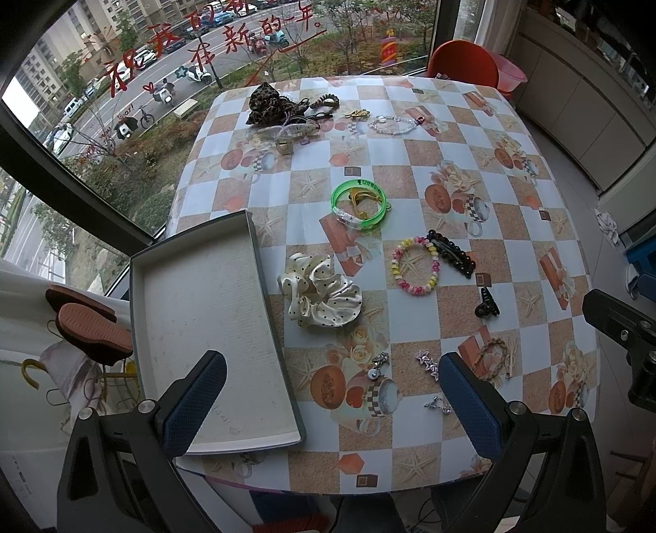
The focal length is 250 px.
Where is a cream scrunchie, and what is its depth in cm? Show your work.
Position in the image: (324, 298)
Edges: (281, 289), (359, 289)
Apparent size = 359 - 281 = 78 px
Real size: about 9.2 cm
Depth = focal length * real size / apparent size = 250 * 9.2 / 78 = 29.5 cm
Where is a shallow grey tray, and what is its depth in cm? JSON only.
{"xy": [197, 294], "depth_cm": 31.8}
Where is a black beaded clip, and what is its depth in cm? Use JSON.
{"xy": [449, 252], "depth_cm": 30.9}
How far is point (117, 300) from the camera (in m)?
0.611
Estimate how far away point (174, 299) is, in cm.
31.8
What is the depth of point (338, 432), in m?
0.265
